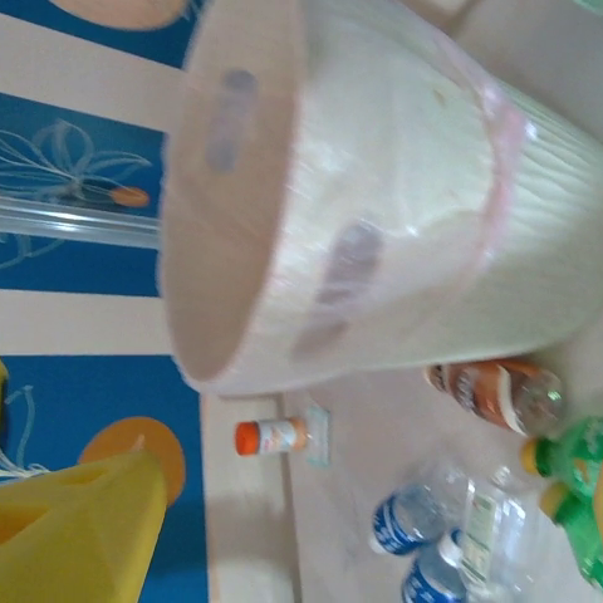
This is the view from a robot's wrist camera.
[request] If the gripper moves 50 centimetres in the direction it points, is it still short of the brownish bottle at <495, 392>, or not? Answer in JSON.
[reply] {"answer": false}
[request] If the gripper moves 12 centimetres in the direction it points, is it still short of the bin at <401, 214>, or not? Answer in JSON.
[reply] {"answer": true}
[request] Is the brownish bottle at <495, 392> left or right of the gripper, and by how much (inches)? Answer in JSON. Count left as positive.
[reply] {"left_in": -3.8}
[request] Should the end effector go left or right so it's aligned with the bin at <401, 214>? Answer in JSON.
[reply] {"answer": "right"}
